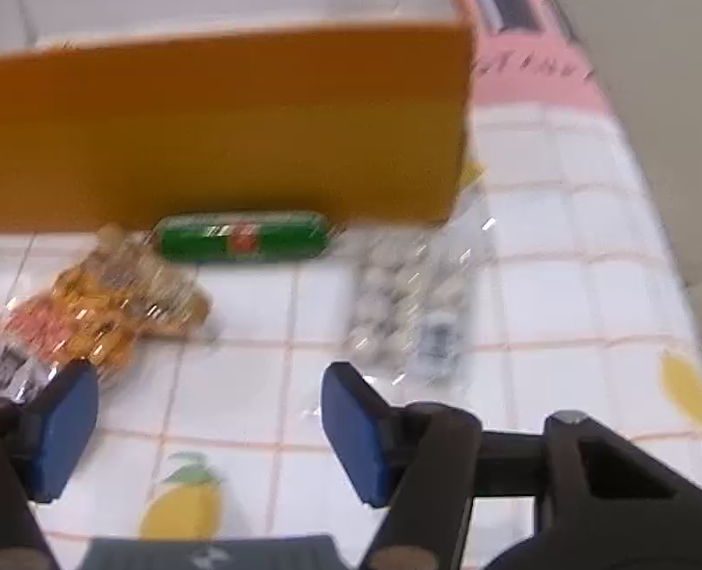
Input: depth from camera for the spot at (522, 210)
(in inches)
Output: 13.4 inches
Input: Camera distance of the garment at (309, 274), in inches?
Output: This photo doesn't show any garment.
